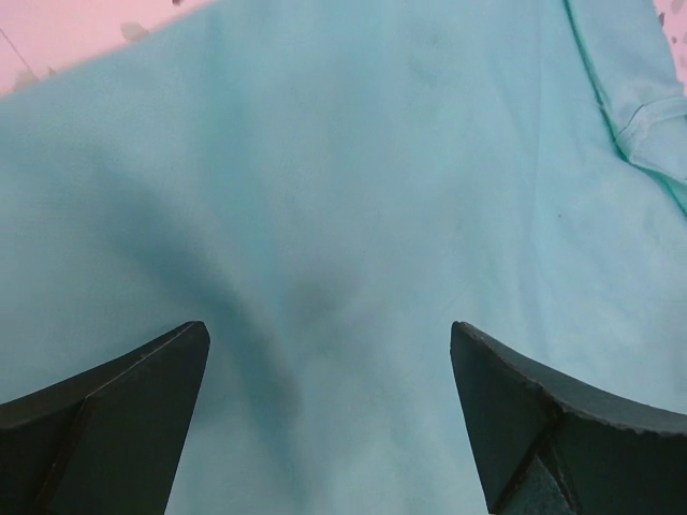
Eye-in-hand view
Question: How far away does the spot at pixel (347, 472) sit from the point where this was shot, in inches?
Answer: About 7.7 in.

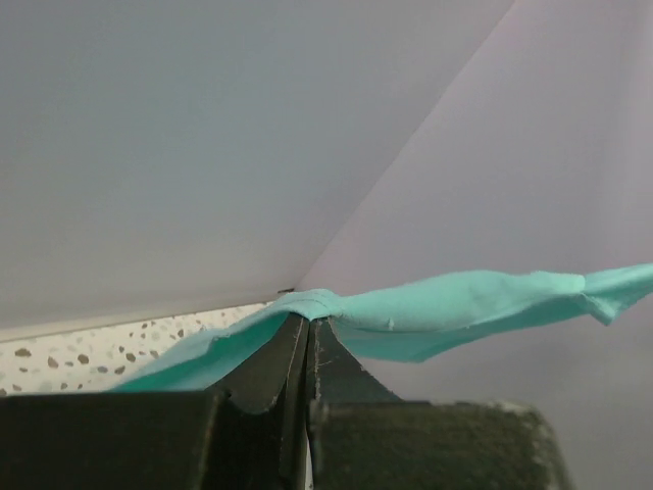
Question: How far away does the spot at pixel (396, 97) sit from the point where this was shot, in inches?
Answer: About 30.3 in.

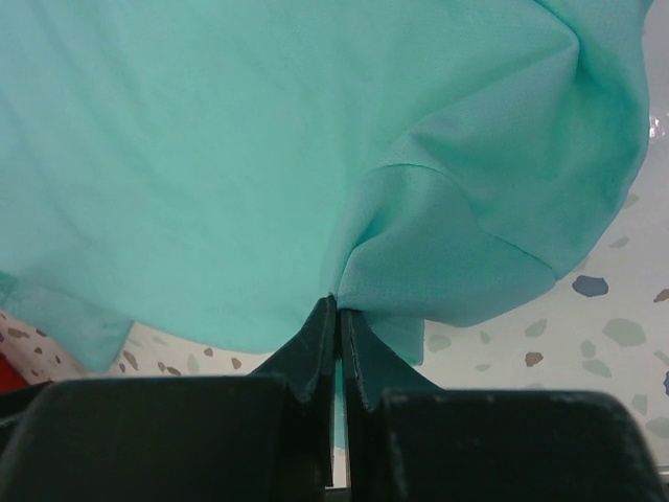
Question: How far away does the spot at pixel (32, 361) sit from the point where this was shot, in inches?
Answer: About 16.4 in.

